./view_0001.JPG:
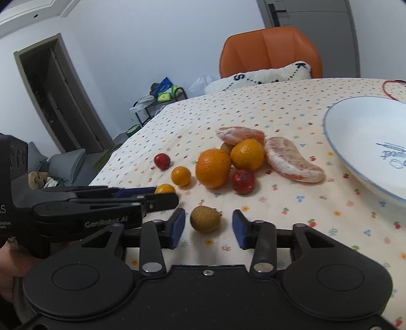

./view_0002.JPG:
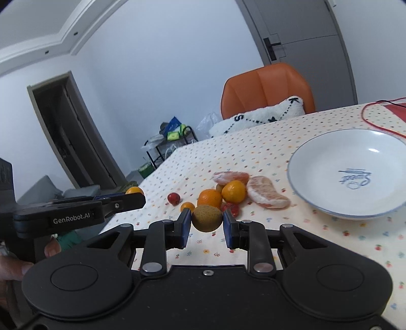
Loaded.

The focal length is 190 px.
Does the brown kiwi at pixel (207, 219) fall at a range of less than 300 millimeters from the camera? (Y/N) Y
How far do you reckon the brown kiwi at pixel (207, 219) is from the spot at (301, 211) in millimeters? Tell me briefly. Roughly 157 millimeters.
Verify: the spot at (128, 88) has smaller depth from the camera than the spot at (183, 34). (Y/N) N
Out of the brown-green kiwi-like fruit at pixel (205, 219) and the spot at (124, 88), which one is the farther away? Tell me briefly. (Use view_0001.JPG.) My answer is the spot at (124, 88).
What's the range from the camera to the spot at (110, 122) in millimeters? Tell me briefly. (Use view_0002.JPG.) Roughly 2517 millimeters from the viewpoint.
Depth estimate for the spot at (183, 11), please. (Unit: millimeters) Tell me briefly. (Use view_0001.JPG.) About 1358 millimeters from the camera.
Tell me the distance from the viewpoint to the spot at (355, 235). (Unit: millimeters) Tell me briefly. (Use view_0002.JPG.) Roughly 153 millimeters from the viewpoint.
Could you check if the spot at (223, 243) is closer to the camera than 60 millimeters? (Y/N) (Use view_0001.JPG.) N
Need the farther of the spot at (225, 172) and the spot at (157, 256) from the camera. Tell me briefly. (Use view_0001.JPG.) The spot at (225, 172), it's more distant.
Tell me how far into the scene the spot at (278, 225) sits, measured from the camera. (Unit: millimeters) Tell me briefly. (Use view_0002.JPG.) Approximately 223 millimeters.
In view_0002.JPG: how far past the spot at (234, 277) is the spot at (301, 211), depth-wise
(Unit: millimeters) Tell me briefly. I'd say 172 millimeters.
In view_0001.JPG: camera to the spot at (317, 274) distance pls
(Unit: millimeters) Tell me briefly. Approximately 47 millimeters.
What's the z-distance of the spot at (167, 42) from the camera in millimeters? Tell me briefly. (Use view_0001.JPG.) Approximately 1627 millimeters.
